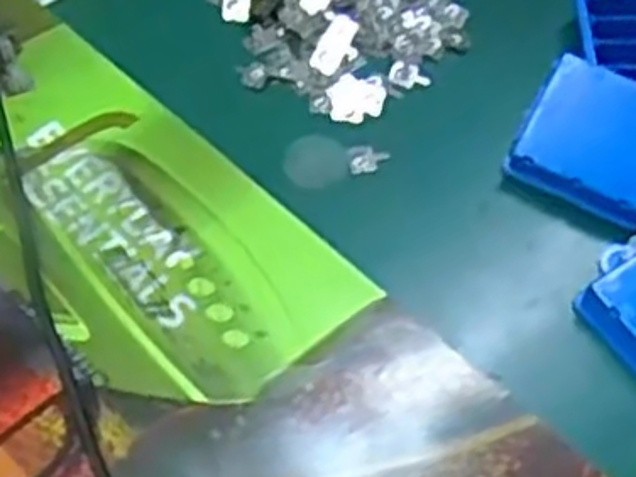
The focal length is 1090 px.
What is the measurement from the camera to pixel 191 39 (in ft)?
1.79

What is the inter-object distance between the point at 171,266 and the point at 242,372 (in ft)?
0.20

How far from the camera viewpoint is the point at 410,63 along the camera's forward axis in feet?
1.77

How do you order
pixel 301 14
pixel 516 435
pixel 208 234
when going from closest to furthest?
pixel 516 435 → pixel 208 234 → pixel 301 14

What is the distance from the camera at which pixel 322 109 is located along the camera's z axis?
0.53m

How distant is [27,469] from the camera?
0.43m

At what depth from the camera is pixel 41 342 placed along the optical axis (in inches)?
17.79

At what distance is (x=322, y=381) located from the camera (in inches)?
17.60

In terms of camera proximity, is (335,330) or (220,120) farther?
(220,120)

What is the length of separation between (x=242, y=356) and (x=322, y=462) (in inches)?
2.24

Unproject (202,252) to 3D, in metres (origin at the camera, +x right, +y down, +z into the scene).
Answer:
(-0.051, 0.006, 0.480)

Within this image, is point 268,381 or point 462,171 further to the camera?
point 462,171

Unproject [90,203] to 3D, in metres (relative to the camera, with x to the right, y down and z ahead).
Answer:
(-0.102, -0.015, 0.491)

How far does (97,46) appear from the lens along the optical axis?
0.54 m

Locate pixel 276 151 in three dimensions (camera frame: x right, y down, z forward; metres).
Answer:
(-0.019, -0.041, 0.513)

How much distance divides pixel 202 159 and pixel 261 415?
0.13 meters

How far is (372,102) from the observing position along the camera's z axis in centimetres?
52.6

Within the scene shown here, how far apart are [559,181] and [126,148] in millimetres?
199

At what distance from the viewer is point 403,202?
1.664ft

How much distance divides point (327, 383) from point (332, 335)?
0.02 metres

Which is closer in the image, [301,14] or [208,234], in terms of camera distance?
[208,234]

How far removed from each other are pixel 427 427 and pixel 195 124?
0.18 meters

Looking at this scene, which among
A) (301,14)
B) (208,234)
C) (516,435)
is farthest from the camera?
(301,14)
